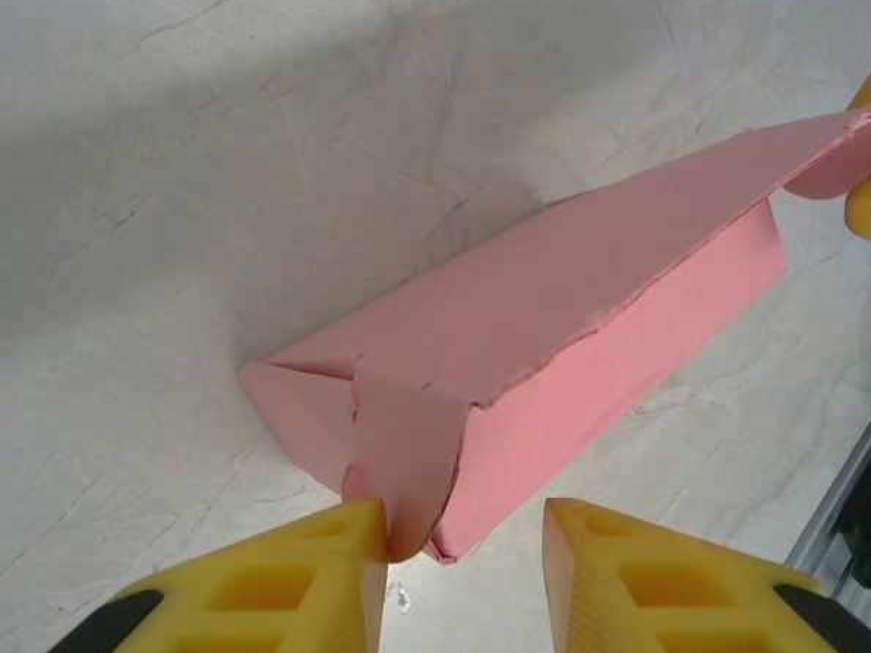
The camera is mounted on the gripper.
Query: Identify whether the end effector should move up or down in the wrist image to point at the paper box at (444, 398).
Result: up
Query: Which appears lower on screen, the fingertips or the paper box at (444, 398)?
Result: the fingertips
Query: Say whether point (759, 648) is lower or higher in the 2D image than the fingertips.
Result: lower
